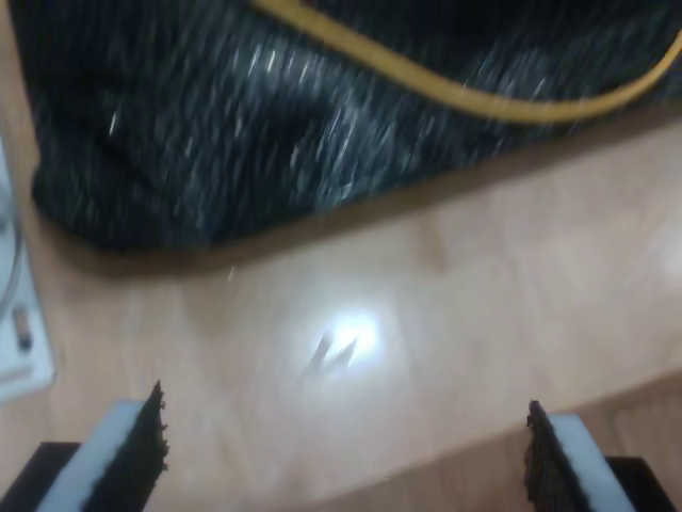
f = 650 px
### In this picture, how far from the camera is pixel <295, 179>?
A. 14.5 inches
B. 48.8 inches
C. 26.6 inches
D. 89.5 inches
A. 14.5 inches

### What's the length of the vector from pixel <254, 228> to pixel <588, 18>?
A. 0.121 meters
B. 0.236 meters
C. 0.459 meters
B. 0.236 meters

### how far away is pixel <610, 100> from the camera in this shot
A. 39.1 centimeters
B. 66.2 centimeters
A. 39.1 centimeters

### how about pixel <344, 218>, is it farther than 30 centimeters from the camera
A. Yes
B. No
A. Yes

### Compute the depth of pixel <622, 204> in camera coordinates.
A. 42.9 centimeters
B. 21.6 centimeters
A. 42.9 centimeters

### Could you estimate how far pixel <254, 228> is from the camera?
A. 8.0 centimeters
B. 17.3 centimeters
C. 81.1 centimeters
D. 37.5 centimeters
D. 37.5 centimeters

